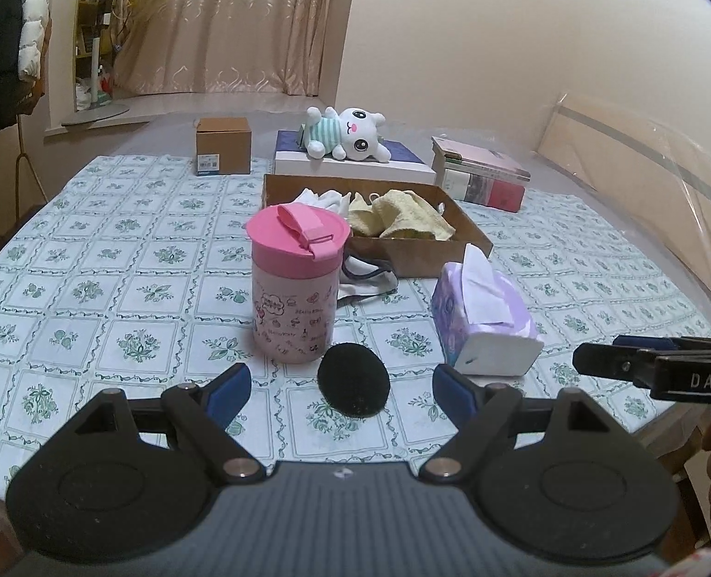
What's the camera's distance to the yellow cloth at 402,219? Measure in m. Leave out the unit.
0.480
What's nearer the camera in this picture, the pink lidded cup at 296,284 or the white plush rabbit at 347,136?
pink lidded cup
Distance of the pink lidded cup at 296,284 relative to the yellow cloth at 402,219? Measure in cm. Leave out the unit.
24.2
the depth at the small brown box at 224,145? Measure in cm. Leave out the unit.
66.2
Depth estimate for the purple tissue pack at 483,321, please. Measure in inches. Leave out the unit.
13.2
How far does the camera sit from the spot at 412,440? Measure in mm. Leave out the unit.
294
